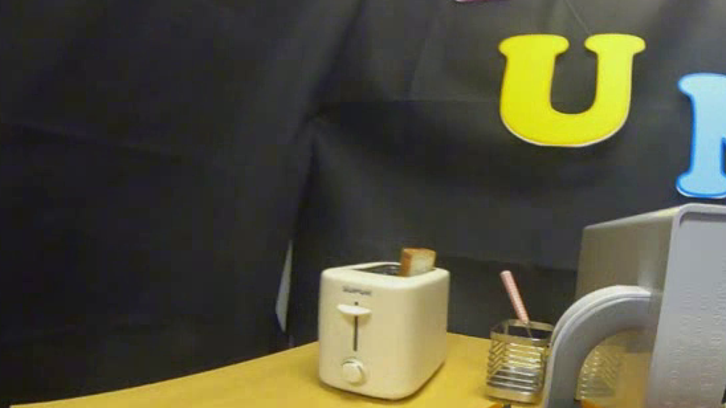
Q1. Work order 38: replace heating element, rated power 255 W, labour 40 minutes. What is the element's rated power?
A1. The heating element is rated at 255 W.

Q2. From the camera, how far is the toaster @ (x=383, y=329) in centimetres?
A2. 46.4 centimetres

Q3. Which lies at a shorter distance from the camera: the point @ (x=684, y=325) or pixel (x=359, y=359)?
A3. the point @ (x=684, y=325)

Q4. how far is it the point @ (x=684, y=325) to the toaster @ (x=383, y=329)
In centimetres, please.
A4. 38.9 centimetres

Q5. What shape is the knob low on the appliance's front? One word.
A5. Round

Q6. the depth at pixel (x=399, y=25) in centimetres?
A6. 106.1 centimetres

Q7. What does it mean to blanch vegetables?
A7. Boil briefly, then cool quickly

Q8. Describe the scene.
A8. A cream toaster with a slice of bread sticking out of it stands on a yellow surface, next to a small wire basket holding something with a pink handle. A grey object with a curved part is at the right edge. Behind them is a dark backdrop with a yellow letter U and part of a blue letter.

